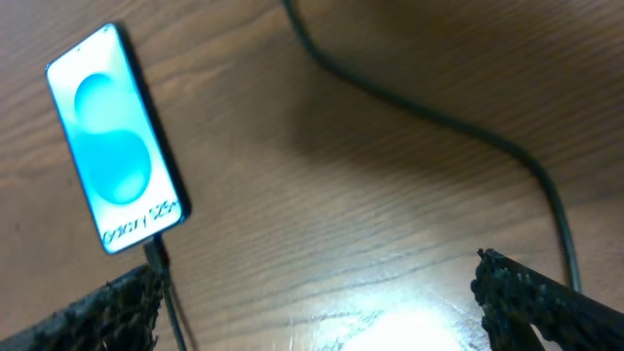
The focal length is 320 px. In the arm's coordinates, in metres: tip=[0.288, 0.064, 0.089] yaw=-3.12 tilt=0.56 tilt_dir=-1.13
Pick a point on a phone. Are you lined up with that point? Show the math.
Phone: pixel (135, 195)
Where the gripper would land: (350, 244)
Offset right in the image ≈ -0.147 m
Offset up in the image ≈ 0.028 m
Image right, in the arm's axes = (cos(yaw), sin(yaw)) = (cos(-3.12), sin(-3.12)) = (-1.000, -0.022)
Image up, in the arm's axes = (-sin(yaw), cos(yaw)) = (0.022, -1.000)
Move = offset right × image right + offset up × image up = -0.147 × (-1.000, -0.022) + 0.028 × (0.022, -1.000) = (0.148, -0.025) m
New position = tip + move = (0.288, 0.064) + (0.148, -0.025) = (0.436, 0.039) m
Distance to move = √(0.148² + (-0.025)²) = 0.150 m
Lined up (within 0.02 m)? 0.150 ≥ 0.02, so no
